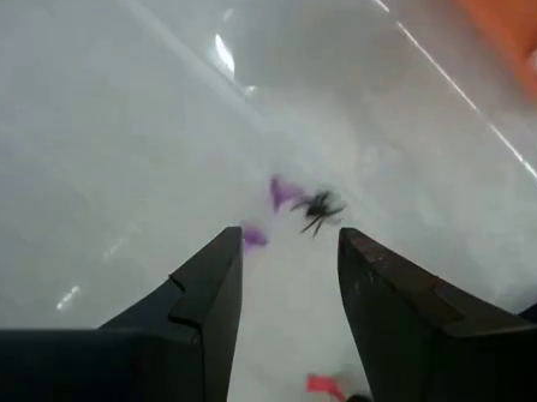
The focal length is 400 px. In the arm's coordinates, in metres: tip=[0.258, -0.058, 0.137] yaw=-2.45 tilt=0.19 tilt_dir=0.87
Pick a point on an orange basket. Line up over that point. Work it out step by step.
Orange basket: at (511, 0)
Where the gripper would land: (323, 126)
Error right in the image ≈ 0.090 m
Error up in the image ≈ 0.070 m
Image right, in the arm's axes = (cos(yaw), sin(yaw)) = (cos(-2.45), sin(-2.45)) = (-0.770, -0.638)
Image up, in the arm's axes = (-sin(yaw), cos(yaw)) = (0.638, -0.770)
Move = error right × image right + error up × image up = 0.090 × (-0.770, -0.638) + 0.070 × (0.638, -0.770) = (-0.025, -0.111) m
Goal = tip + move = (0.258, -0.058) + (-0.025, -0.111) = (0.233, -0.169) m
Distance to move = √((-0.025)² + (-0.111)²) = 0.114 m
Lined up before the move (within 0.02 m)? 0.114 ≥ 0.02, so no
